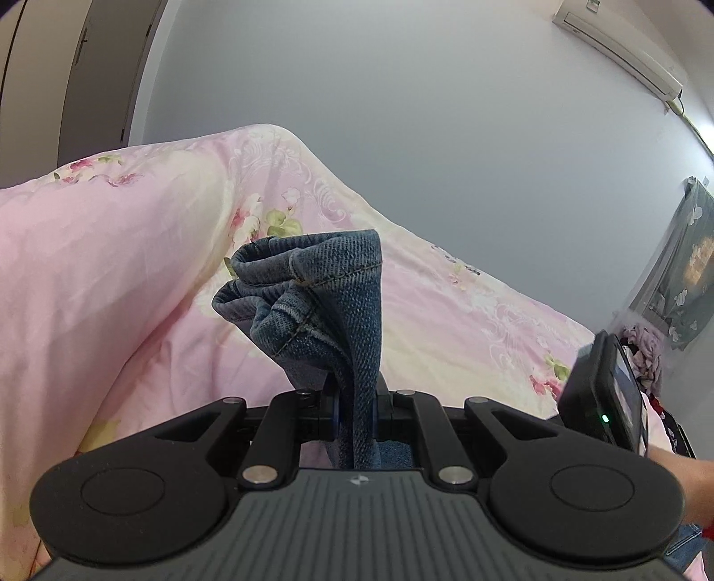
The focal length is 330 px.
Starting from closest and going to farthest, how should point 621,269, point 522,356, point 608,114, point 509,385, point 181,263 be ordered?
point 181,263 → point 509,385 → point 522,356 → point 608,114 → point 621,269

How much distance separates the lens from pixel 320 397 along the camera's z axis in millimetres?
108

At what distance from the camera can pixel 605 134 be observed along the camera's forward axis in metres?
1.331

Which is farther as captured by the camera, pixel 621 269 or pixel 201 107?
pixel 201 107

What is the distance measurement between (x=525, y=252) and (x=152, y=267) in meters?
1.900

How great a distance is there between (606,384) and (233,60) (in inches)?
102.41

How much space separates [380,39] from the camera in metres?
1.503

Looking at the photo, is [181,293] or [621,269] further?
[621,269]

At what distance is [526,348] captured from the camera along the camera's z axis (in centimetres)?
58.7

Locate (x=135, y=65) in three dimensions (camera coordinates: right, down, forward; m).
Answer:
(-1.818, -1.888, 1.756)

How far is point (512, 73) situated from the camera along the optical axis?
1.375m

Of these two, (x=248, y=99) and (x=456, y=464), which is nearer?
(x=456, y=464)

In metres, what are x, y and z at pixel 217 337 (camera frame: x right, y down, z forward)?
(-0.151, 0.043, 0.336)

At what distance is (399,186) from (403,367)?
62.36 inches

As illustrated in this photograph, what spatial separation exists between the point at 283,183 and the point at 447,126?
136.7cm

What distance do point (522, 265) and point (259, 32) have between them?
230.4cm

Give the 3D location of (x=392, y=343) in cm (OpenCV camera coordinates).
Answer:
(4.7, 6.3, 45.5)

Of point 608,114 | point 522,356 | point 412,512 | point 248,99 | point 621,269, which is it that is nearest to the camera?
point 412,512

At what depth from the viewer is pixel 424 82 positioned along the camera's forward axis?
5.070 feet

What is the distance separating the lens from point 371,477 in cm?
6.1

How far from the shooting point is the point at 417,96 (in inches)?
62.57

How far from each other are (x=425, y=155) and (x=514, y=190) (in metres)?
0.532

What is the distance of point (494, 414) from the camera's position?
0.089 m
